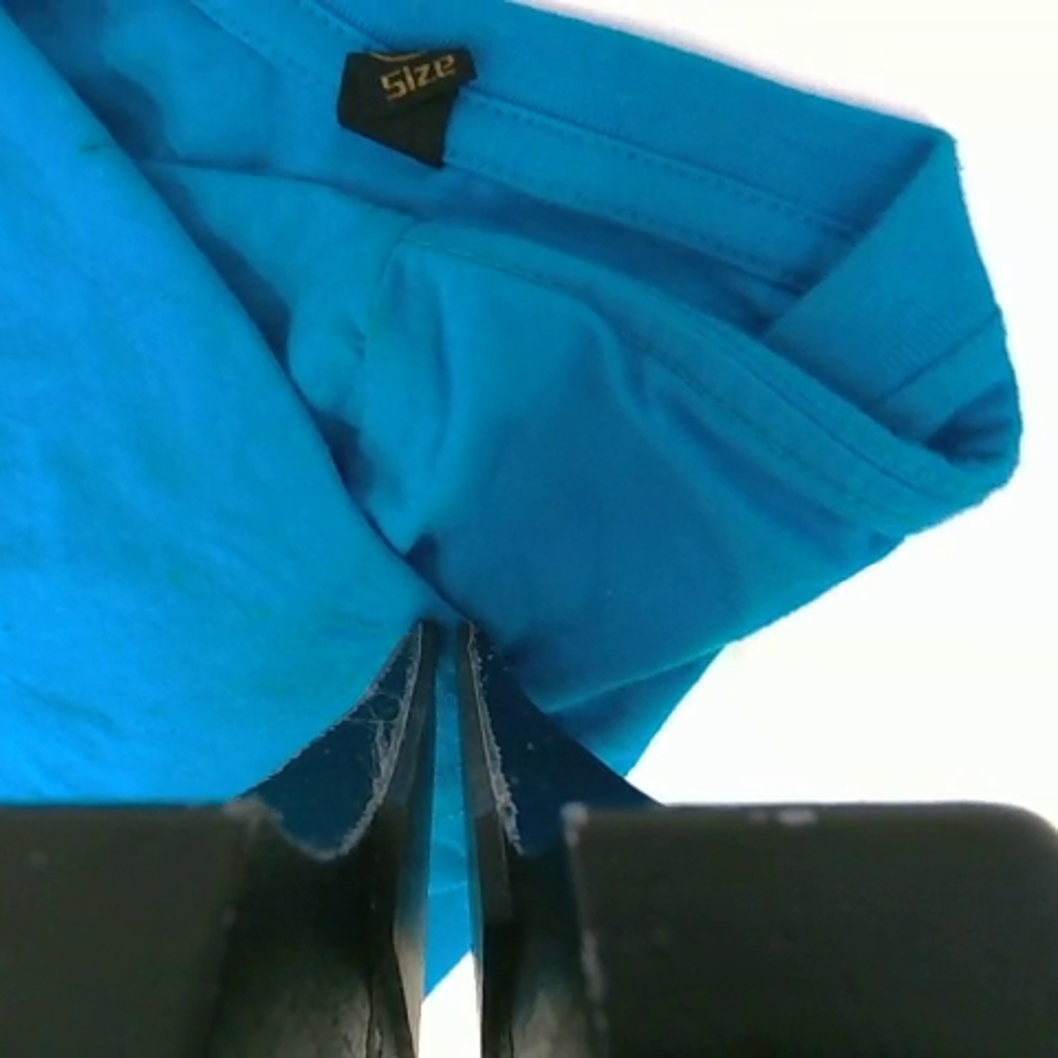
Q: Does the right side of the frame lie nearer to the cloth at column 87, row 441 than the left side does?
(1) yes
(2) no
A: 2
Q: If a pan meant to centre the cloth at column 87, row 441 went the wrong way, which edge of the view would the cloth at column 87, row 441 drift toward, left or right?
(1) left
(2) right
A: 1
